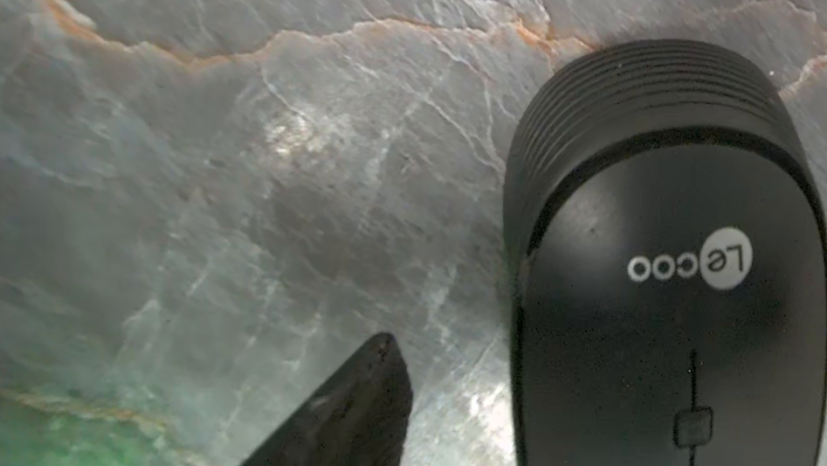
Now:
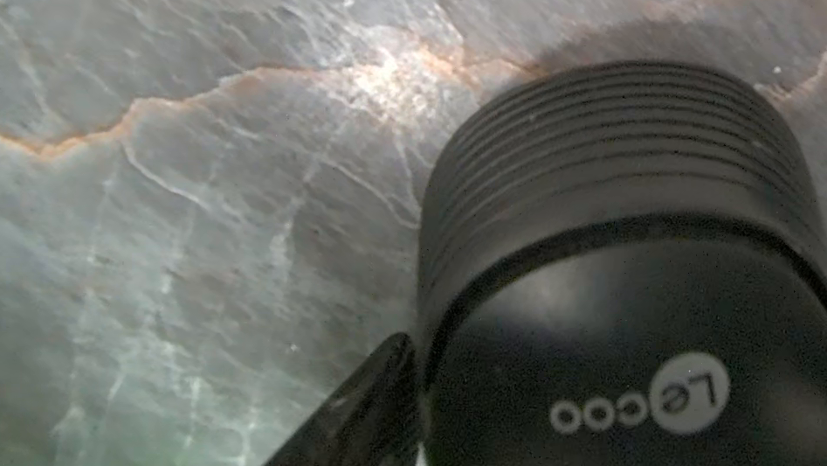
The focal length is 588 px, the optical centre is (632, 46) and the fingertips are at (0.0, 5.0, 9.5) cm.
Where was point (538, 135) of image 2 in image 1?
[624, 74]
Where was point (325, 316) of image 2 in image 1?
[399, 234]
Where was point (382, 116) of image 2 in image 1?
[478, 70]
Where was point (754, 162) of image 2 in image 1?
[767, 116]
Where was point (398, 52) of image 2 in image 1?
[499, 22]
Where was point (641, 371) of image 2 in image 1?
[696, 237]
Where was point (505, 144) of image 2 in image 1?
[599, 79]
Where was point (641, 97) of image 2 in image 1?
[695, 59]
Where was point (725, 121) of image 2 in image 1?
[751, 82]
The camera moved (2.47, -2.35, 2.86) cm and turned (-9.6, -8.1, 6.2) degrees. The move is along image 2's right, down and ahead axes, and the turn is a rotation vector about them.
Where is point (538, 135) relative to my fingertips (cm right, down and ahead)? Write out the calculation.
Same point in image 1: (624, 74)
Lens distortion: small
With the camera's turn undone = (624, 74) rotated by (9.6, 8.1, -6.2) degrees = (706, -29)
Shift in x = 706 − 538 = 168 px
Pixels from centre = 706 − 632 = 74 px
Depth = (focal length × move right − pixels from centre × move ahead) / shift = (588 × 2.47 − 74 × 2.86) / 168 = (1452.36 − 211.64) / 168 = 1240.72 / 168 = 7.4 cm
Right of the camera = (x − centre x) × depth / focal length = (538 − 632) × 7.4 / 588 = -1.2 cm
Down from the camera = (y − centre y) × depth / focal length = (135 − 46) × 7.4 / 588 = 1.1 cm
Offset = (right, down, depth) − fingertips = (-1.2, 1.1, 7.4) − (0.0, 5.0, 9.5) = (-1.2, -3.9, -2.1) cm
Would the fingertips close on that exact spot? no
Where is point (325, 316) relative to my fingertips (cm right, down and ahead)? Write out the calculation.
Same point in image 1: (399, 234)
Lens distortion: small
With the camera's turn undone = (399, 234) rotated by (9.6, 8.1, -6.2) degrees = (512, 142)
Shift in x = 512 − 325 = 187 px
Pixels from centre = 512 − 632 = -120 px
Depth = (focal length × move right − pixels from centre × move ahead) / shift = (588 × 2.47 − (-120) × 2.86) / 187 = (1452.36 − (-343.2)) / 187 = 1795.56 / 187 = 9.6 cm
Right of the camera ≈ -5.0 cm
Down from the camera ≈ 4.1 cm
Offset = (right, down, depth) − fingertips = (-5.0, 4.1, 9.6) − (0.0, 5.0, 9.5) = (-5.0, -0.9, 0.1) cm
Would the fingertips close on that exact spot? no
